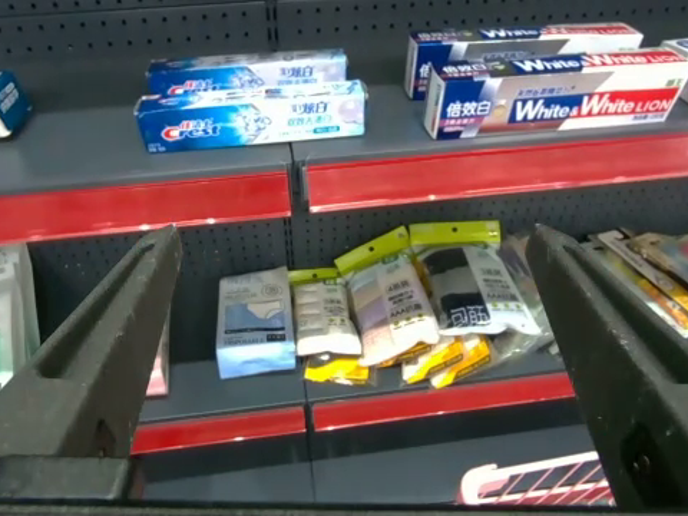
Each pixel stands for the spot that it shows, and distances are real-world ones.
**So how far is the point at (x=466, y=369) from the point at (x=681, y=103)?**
distance from the point at (x=466, y=369) to the point at (x=681, y=103) is roughly 16.6 inches

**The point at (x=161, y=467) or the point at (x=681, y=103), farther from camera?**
Between the point at (x=161, y=467) and the point at (x=681, y=103), the object deeper in the scene is the point at (x=161, y=467).

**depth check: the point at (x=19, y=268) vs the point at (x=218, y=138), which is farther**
Comparing how far the point at (x=19, y=268) and the point at (x=218, y=138) are from the camera, the farther is the point at (x=19, y=268).

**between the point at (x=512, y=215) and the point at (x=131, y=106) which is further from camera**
Of the pair the point at (x=512, y=215) and the point at (x=131, y=106), the one farther out is the point at (x=512, y=215).

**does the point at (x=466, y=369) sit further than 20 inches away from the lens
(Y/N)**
Y

